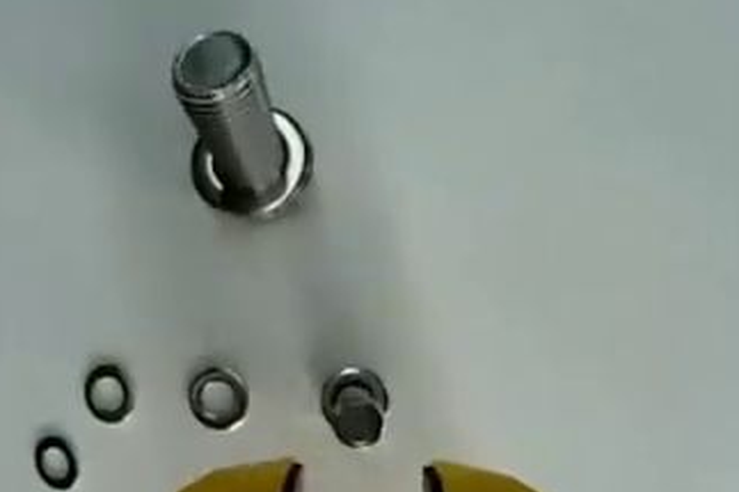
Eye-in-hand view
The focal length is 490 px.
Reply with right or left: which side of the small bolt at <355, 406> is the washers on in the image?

left

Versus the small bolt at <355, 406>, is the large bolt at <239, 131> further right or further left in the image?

left

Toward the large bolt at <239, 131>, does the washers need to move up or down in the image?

up

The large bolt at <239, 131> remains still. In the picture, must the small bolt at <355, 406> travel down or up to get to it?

up

